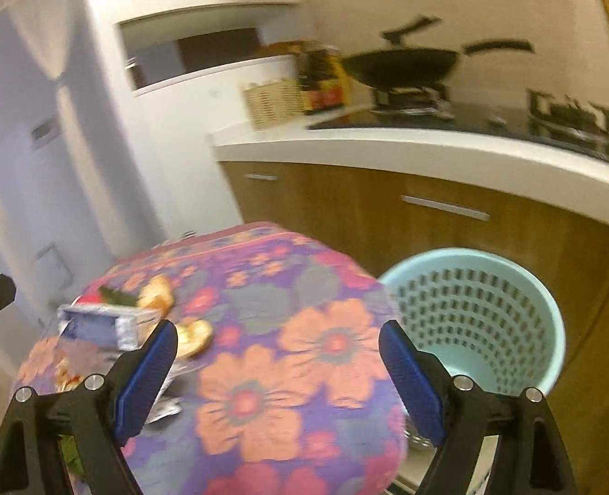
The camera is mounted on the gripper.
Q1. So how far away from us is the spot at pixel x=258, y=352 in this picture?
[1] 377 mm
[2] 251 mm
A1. [2] 251 mm

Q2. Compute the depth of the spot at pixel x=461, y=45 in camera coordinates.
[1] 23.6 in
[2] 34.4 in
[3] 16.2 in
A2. [1] 23.6 in

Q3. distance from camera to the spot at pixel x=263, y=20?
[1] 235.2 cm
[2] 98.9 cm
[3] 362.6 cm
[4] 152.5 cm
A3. [2] 98.9 cm

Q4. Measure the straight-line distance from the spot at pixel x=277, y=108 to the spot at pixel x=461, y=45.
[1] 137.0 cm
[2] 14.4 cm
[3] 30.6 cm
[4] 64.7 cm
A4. [4] 64.7 cm

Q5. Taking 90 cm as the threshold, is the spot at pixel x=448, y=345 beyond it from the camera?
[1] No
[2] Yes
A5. [1] No

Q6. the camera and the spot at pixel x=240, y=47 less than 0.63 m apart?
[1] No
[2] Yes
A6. [1] No

